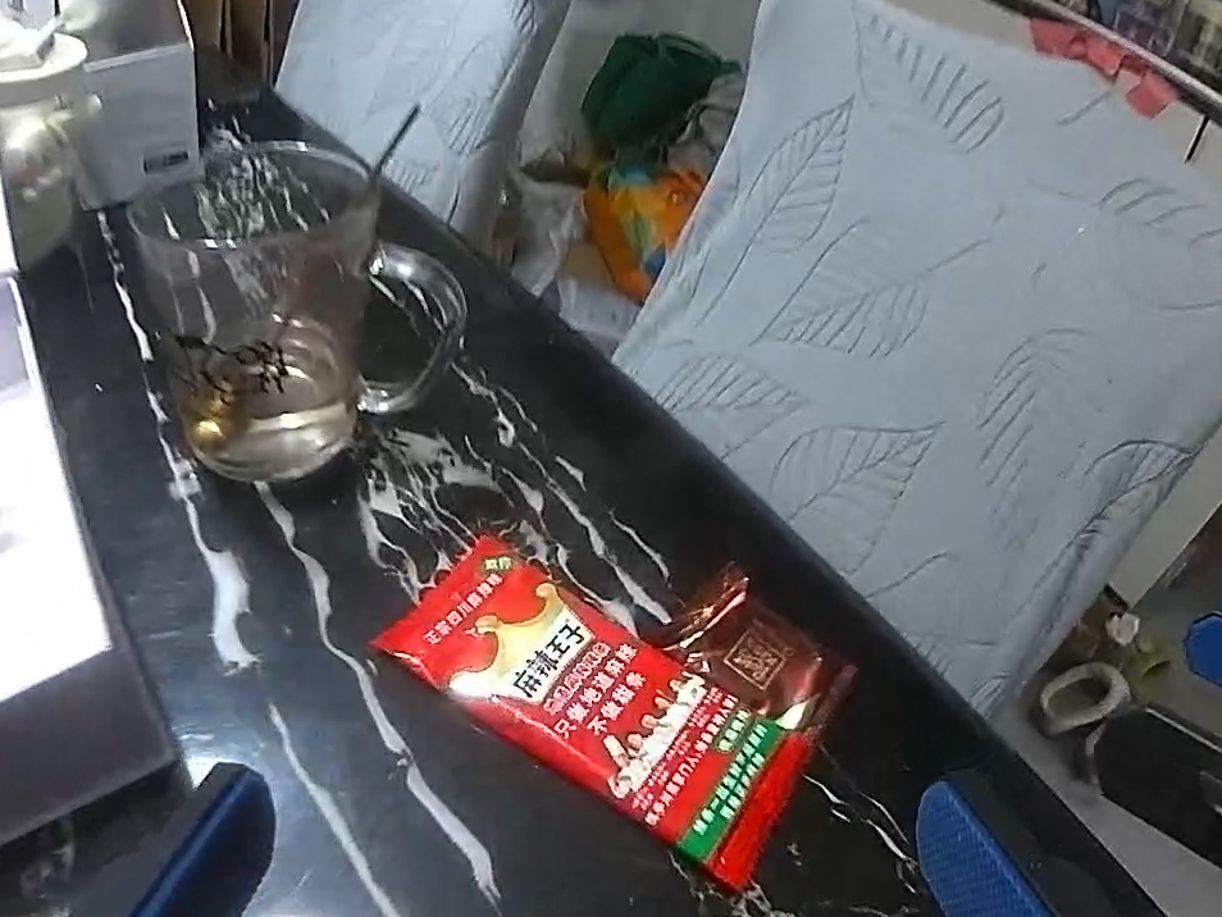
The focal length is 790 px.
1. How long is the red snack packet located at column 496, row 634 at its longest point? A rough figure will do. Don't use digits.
Thirteen centimetres.
